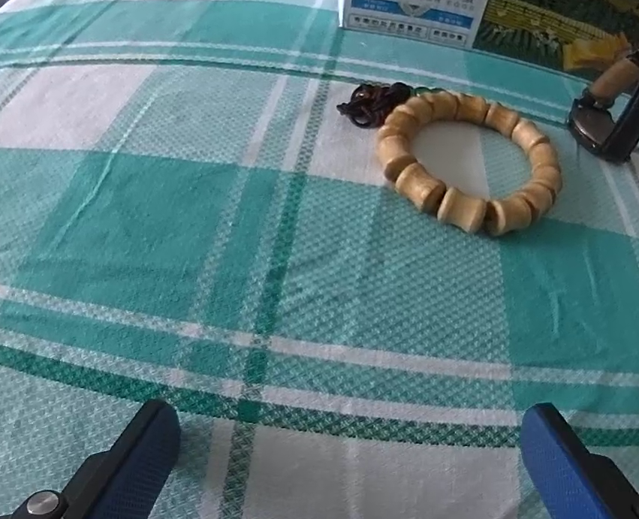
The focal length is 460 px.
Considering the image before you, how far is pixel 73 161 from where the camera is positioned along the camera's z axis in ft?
0.573

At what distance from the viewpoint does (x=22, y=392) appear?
115 millimetres

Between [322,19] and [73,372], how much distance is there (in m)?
0.252

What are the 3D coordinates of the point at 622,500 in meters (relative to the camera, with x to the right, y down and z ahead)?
(0.056, 0.044, 0.064)

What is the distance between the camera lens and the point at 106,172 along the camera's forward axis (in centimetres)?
17.1

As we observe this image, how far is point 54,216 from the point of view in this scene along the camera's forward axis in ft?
0.513

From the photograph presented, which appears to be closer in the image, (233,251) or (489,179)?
(233,251)

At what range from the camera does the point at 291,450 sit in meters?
0.115

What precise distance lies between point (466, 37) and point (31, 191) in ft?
0.849

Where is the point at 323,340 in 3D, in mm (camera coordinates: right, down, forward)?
(1, 24, 137)

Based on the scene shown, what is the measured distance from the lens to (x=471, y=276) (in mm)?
156

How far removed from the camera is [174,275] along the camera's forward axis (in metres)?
0.145

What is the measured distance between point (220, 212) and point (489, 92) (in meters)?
0.168

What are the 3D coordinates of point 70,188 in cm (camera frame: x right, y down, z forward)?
(-10.0, -2.9, 16.6)

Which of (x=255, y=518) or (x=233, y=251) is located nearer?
(x=255, y=518)

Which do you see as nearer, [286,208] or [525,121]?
[286,208]

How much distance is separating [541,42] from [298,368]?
26.1 centimetres

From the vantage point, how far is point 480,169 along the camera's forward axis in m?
0.193

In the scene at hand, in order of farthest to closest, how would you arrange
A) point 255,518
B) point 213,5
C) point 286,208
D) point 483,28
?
point 213,5
point 483,28
point 286,208
point 255,518

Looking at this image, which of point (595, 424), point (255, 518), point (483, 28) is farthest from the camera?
point (483, 28)

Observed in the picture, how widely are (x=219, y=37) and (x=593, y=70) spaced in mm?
248

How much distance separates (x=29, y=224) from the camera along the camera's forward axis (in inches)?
6.02

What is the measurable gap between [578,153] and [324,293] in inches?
6.47
